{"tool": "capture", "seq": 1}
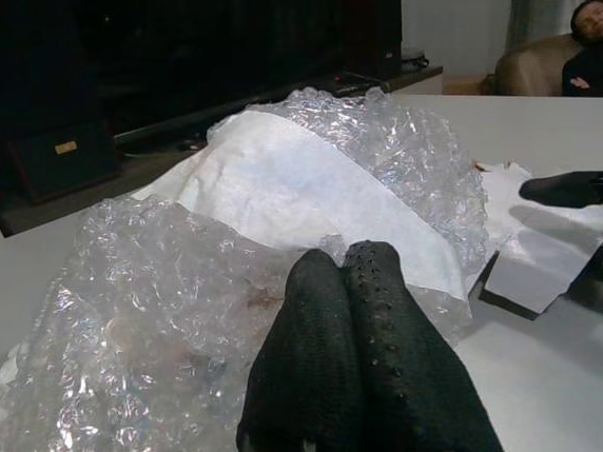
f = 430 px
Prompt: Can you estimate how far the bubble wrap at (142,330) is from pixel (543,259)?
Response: 11.3 in

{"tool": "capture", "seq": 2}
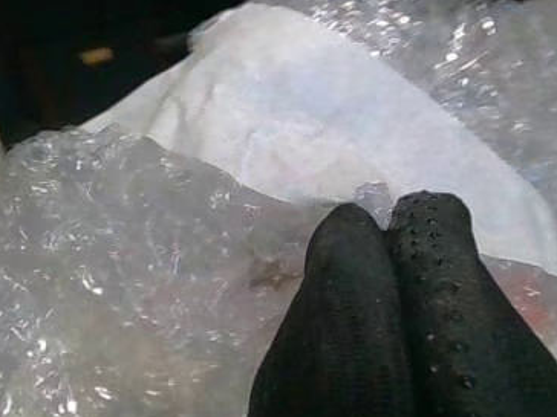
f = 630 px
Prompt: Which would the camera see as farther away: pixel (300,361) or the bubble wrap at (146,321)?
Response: the bubble wrap at (146,321)

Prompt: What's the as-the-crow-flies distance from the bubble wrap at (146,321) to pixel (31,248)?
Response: 0.9 in

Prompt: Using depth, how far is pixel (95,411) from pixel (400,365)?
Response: 2.7 in

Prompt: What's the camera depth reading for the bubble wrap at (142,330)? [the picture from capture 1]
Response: 4.2 in

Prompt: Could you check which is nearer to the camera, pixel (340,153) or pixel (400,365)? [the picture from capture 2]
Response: pixel (400,365)

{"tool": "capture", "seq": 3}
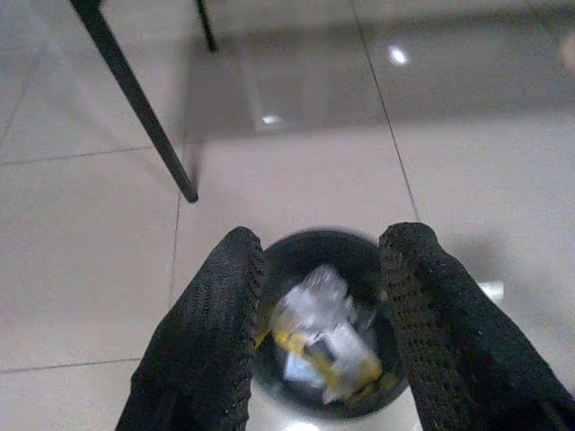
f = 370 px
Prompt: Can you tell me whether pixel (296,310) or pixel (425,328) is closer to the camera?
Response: pixel (425,328)

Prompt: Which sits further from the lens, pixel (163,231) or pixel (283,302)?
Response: pixel (163,231)

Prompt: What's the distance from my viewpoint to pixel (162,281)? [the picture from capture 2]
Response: 4.4 in

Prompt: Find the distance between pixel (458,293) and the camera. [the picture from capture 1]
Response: 4.4 in

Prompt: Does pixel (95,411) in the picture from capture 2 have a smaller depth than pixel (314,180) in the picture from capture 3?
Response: yep

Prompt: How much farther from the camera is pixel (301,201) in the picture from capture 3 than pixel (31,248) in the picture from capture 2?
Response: 28.1 in

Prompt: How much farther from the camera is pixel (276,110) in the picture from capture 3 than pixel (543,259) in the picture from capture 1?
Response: 26.3 in

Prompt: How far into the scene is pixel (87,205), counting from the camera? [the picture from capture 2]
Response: 4.5 in

